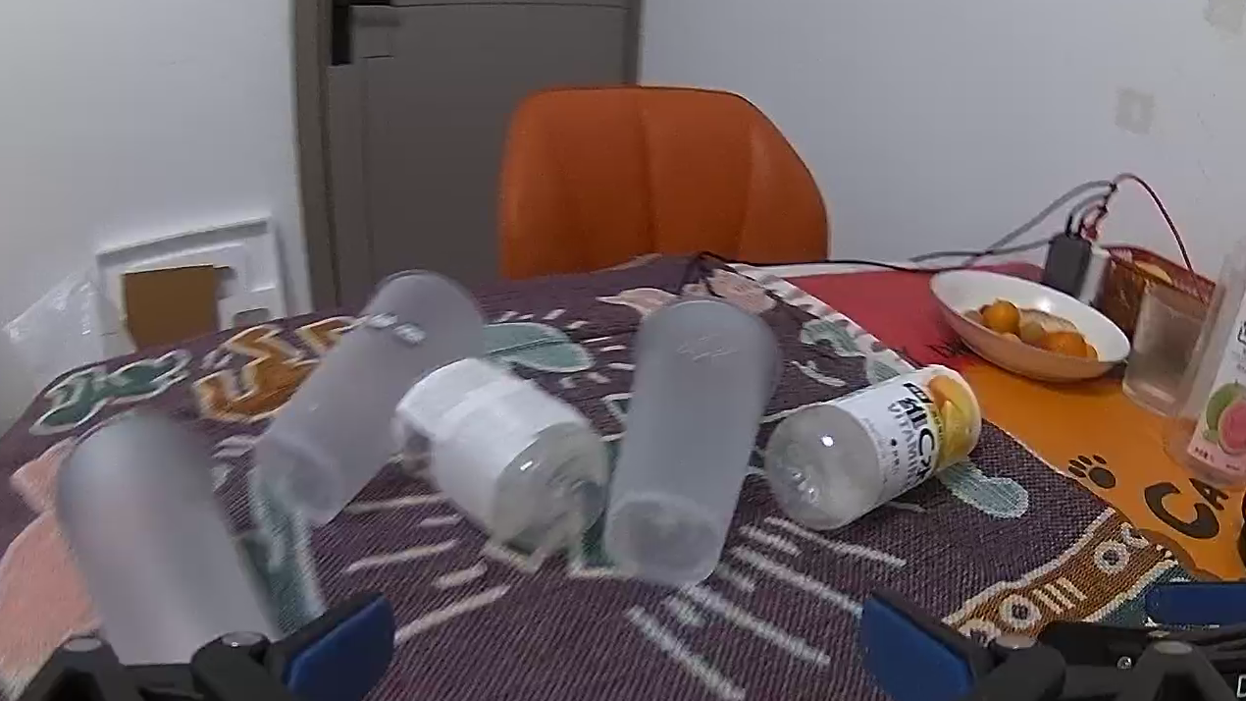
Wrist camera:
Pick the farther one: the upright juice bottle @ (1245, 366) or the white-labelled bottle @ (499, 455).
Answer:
the upright juice bottle
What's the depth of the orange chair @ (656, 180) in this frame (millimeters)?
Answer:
925 millimeters
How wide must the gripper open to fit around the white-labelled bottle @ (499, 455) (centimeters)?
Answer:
7.0 centimeters
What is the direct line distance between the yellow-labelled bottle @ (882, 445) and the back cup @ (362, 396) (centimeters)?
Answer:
25.7 centimeters
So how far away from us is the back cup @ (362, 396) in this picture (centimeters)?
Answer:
35.1 centimeters
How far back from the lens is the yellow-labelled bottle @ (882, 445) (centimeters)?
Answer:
33.7 centimeters
